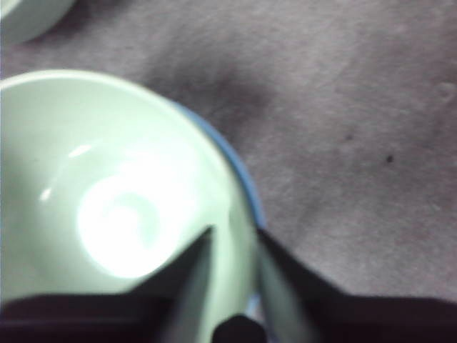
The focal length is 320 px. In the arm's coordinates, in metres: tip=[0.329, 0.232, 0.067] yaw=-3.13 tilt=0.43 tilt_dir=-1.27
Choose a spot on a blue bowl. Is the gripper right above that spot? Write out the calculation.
Blue bowl: pixel (246, 186)
Where the gripper would land: (234, 232)
Gap right in the picture ≈ 0.005 m
Gap up in the picture ≈ 0.019 m
Picture right, in the arm's axes = (cos(yaw), sin(yaw)) = (cos(-3.13), sin(-3.13)) = (-1.000, -0.012)
Picture up, in the arm's axes = (-sin(yaw), cos(yaw)) = (0.012, -1.000)
Move = gap right × picture right + gap up × picture up = 0.005 × (-1.000, -0.012) + 0.019 × (0.012, -1.000) = (-0.005, -0.019) m
Goal = tip + move = (0.329, 0.232) + (-0.005, -0.019) = (0.324, 0.213) m
Distance to move = √((-0.005)² + (-0.019)²) = 0.01965 m
Lined up (within 0.02 m)? 0.01965 < 0.02, so yes
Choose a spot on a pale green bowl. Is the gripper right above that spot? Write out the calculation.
Pale green bowl: pixel (122, 194)
Where the gripper would land: (234, 232)
Gap right in the picture ≈ -0.068 m
Gap up in the picture ≈ 0.014 m
Picture right, in the arm's axes = (cos(yaw), sin(yaw)) = (cos(-3.13), sin(-3.13)) = (-1.000, -0.012)
Picture up, in the arm's axes = (-sin(yaw), cos(yaw)) = (0.012, -1.000)
Move = gap right × picture right + gap up × picture up = -0.068 × (-1.000, -0.012) + 0.014 × (0.012, -1.000) = (0.068, -0.013) m
Goal = tip + move = (0.329, 0.232) + (0.068, -0.013) = (0.397, 0.219) m
Distance to move = √(0.068² + (-0.013)²) = 0.069 m
Lined up (within 0.02 m)? 0.069 ≥ 0.02, so no
